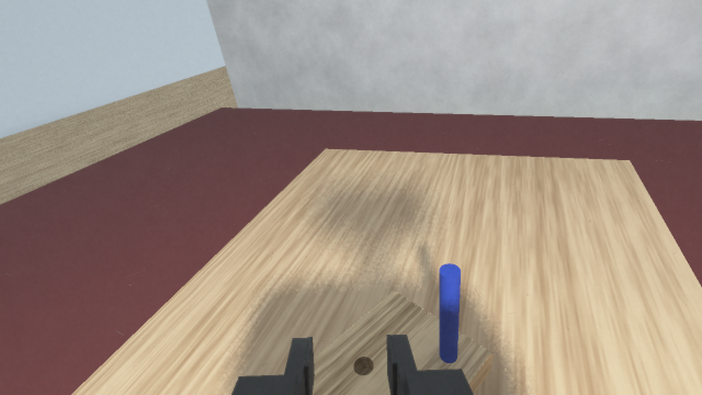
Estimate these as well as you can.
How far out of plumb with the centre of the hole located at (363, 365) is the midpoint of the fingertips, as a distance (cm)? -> Roughly 4 cm
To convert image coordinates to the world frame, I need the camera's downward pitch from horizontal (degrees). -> Roughly 30 degrees
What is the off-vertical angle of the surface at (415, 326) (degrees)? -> Roughly 90 degrees
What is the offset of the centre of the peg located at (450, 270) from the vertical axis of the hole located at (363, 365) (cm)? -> Roughly 5 cm
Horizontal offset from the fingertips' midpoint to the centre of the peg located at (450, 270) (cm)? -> Roughly 6 cm
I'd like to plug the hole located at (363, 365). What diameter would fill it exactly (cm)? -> Roughly 1 cm
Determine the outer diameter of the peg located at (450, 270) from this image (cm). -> Roughly 1 cm
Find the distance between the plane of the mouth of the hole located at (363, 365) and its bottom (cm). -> Roughly 1 cm
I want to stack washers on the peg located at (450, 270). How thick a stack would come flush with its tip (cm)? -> Roughly 6 cm
